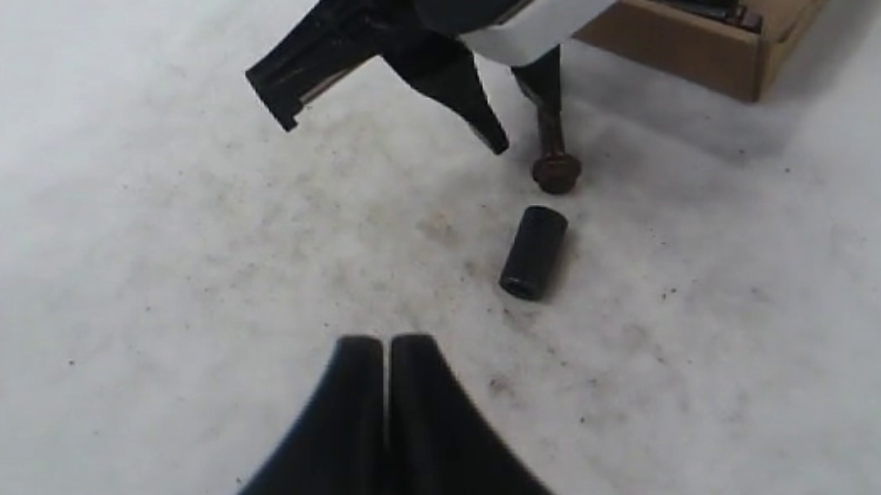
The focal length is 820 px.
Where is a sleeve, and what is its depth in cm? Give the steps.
Location: (533, 250)
Opposite edges: (519, 296), (551, 210)
Size in pixels = √((551 - 519)² + (296 - 210)²) = 92 px
Real size ≈ 3.7 cm
Distance = focal length × real size / size in pixels = 820 × 3.7 / 92 = 33.0 cm
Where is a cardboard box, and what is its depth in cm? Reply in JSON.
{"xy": [686, 54], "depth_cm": 34.5}
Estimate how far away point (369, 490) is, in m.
0.080
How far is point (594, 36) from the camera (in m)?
0.379
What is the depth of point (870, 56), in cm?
34.3
